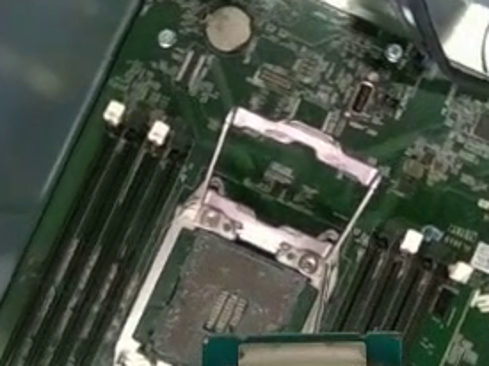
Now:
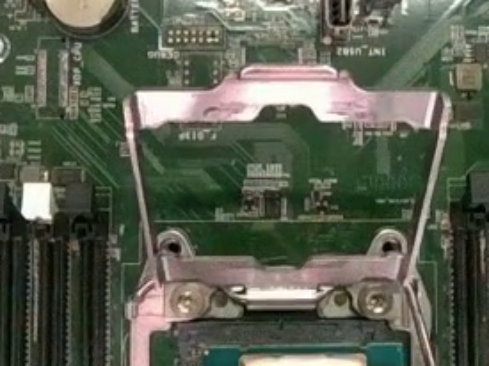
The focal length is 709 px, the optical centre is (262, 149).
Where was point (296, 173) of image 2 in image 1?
[297, 178]
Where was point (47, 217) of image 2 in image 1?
[159, 142]
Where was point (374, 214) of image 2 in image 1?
[329, 219]
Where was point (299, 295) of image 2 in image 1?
[269, 243]
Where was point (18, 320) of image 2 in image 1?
[116, 189]
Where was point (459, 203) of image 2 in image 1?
[375, 233]
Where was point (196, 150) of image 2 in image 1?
[249, 142]
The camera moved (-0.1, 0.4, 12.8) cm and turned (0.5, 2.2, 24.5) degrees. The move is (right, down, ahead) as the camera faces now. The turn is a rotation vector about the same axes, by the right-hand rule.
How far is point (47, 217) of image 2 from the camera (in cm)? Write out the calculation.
Same point in image 1: (159, 142)
Lens distortion: small
Without the rotation = (159, 142) rotated by (-0.5, -2.2, -24.5) degrees = (140, 197)
Shift in x = 140 - 47 = 93 px
Pixels from centre = 140 - 262 = -122 px
Depth = (focal length * move right - pixels from centre * move ahead) / shift = (709 * (-0.1) - (-122) * 12.8) / 93 = (-70.9 - (-1561.6)) / 93 = 1490.7 / 93 = 16.0 cm
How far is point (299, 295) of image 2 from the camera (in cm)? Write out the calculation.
Same point in image 1: (269, 243)
Lens distortion: small
Without the rotation = (269, 243) rotated by (-0.5, -2.2, -24.5) degrees = (282, 243)
Shift in y = 243 - 295 = -52 px
Pixels from centre = 243 - 149 = 94 px
Depth = (focal length * move down - pixels from centre * move ahead) / shift = (709 * 0.4 - 94 * 12.8) / (-52) = (283.6 - 1203.2) / (-52) = -919.6 / (-52) = 17.7 cm
